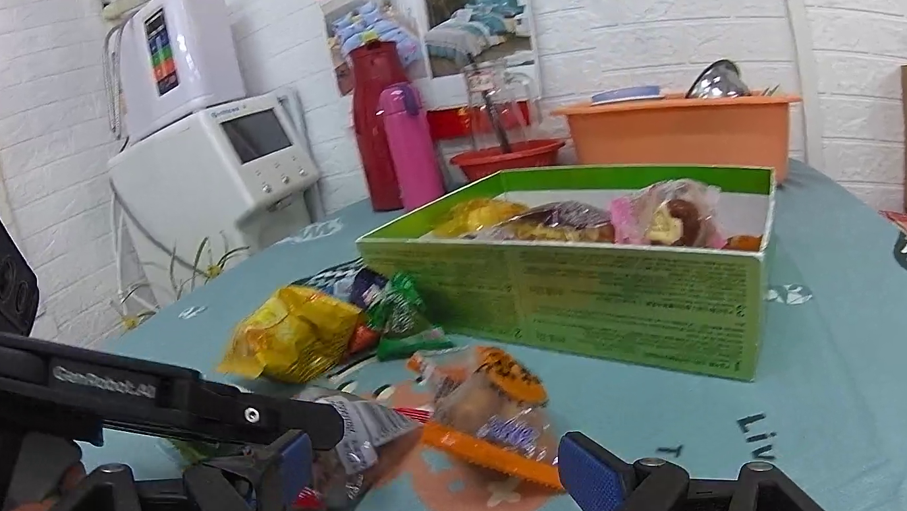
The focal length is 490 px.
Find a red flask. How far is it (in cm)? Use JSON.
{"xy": [377, 64], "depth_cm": 70.6}
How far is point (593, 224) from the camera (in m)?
0.302
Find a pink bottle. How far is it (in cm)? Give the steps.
Location: (417, 169)
Opposite edges: (390, 150), (431, 139)
Size in the image = √((431 - 390)² + (150 - 139)²) = 42 px
Real size ≈ 6.1 cm
Depth = focal length × real size / size in the image = 490 × 6.1 / 42 = 71.2 cm
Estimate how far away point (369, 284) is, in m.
0.336
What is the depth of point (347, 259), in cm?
57.1
